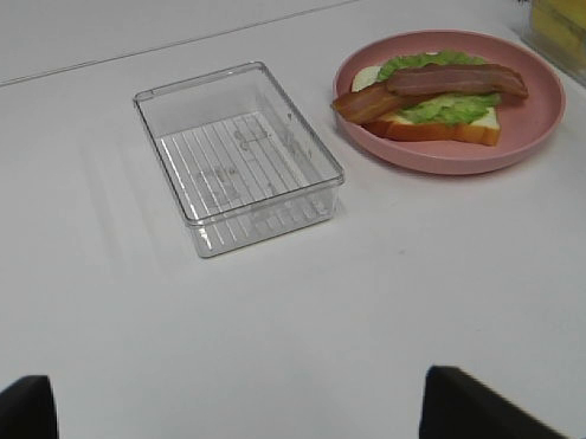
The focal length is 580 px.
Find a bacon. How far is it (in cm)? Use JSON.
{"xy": [432, 79], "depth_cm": 54.0}
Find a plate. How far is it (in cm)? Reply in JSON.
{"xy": [529, 121], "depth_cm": 54.7}
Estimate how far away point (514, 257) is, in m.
0.45
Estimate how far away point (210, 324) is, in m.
0.43
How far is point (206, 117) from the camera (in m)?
0.59
